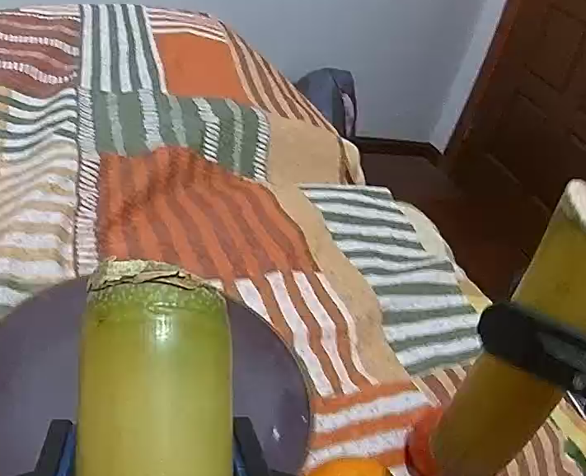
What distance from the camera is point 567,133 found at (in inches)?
70.63

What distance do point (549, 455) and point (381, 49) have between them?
69.19 inches

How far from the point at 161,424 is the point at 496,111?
2.266 meters

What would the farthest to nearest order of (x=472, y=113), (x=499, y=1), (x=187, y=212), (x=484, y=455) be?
(x=472, y=113)
(x=499, y=1)
(x=187, y=212)
(x=484, y=455)

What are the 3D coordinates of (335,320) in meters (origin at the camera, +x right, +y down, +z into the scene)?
(0.032, 0.058, 0.363)

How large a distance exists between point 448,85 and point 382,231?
1.948 m

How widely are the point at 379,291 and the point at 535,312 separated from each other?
262 mm

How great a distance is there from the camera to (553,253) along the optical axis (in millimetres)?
145

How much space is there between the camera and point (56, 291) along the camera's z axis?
0.957 ft

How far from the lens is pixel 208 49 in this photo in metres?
0.680

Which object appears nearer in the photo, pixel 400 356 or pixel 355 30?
pixel 400 356

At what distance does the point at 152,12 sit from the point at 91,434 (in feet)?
2.482

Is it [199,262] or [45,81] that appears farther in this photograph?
[45,81]

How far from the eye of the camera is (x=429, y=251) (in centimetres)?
52.3

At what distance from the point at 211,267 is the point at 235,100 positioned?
30.6 cm

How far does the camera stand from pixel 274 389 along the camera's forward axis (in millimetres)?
288

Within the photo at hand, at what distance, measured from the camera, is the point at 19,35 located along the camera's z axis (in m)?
0.518

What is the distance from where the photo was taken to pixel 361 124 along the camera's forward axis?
6.804 feet

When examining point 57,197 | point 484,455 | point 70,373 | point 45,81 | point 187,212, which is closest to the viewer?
point 484,455

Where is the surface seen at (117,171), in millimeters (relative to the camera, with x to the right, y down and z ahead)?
(-152, -61, 427)

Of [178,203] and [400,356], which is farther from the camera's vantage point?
[178,203]

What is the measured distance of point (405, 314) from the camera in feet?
1.346

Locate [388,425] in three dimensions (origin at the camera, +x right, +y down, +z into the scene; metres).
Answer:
(0.066, 0.116, 0.307)
